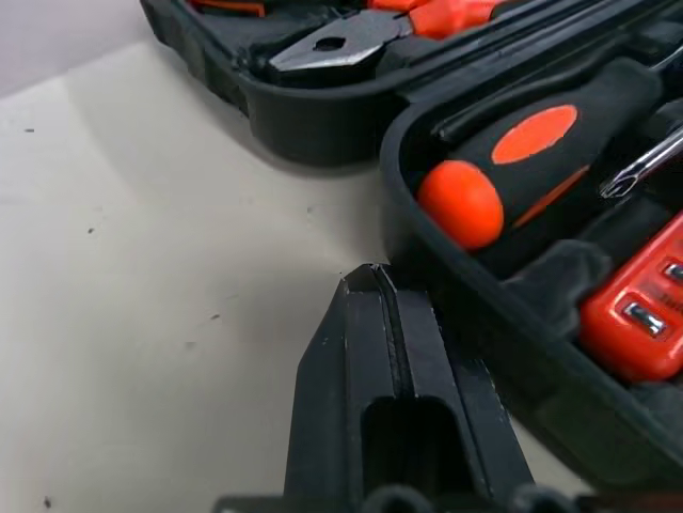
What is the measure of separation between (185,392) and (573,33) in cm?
13.5

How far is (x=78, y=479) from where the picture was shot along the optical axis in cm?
7.5

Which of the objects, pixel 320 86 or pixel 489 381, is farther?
pixel 320 86

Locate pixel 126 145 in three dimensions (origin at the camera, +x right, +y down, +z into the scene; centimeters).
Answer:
(-6.6, -3.5, 13.0)

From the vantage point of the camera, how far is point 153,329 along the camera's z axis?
92mm

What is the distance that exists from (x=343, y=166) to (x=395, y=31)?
0.141ft

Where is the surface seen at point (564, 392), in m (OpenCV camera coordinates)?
(0.036, 0.021, 0.067)

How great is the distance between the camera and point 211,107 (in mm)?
143

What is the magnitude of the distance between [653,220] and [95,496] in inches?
5.15

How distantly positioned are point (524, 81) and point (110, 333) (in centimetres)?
12.0

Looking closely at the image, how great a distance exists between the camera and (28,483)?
74 millimetres

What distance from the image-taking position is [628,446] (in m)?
0.063

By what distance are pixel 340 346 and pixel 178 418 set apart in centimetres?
3.7

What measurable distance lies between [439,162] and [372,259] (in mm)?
29

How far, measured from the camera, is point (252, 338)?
0.090 meters

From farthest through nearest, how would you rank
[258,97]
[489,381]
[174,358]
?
[258,97], [174,358], [489,381]

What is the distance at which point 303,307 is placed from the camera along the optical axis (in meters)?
0.095

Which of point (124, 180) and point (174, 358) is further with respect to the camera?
point (124, 180)

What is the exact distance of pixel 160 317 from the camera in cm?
9.4

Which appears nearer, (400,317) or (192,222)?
(400,317)

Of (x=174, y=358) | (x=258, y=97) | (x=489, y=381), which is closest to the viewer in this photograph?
(x=489, y=381)

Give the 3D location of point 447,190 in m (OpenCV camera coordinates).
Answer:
(0.022, -0.014, 0.089)

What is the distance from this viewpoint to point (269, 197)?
11.7 cm
